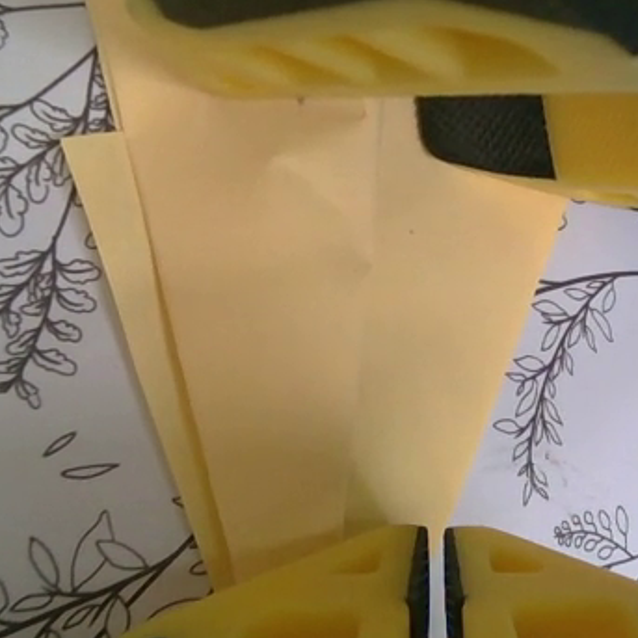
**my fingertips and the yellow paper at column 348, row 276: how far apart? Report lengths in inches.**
Roughly 1.6 in.

